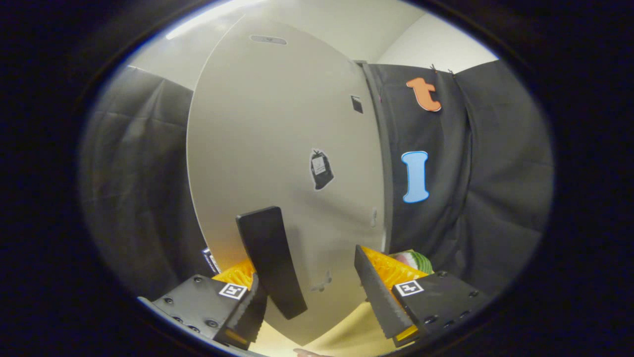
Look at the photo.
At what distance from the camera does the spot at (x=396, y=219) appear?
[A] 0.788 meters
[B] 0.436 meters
A

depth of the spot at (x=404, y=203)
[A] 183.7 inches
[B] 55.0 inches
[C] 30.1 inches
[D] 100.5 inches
C

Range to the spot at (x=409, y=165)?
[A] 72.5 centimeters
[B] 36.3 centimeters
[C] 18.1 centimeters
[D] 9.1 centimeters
A

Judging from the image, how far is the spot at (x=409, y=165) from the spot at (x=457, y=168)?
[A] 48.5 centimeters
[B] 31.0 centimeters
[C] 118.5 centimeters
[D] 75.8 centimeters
B

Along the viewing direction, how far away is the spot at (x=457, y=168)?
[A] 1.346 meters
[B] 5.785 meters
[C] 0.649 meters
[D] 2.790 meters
C

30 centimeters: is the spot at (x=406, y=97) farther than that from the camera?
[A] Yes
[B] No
A

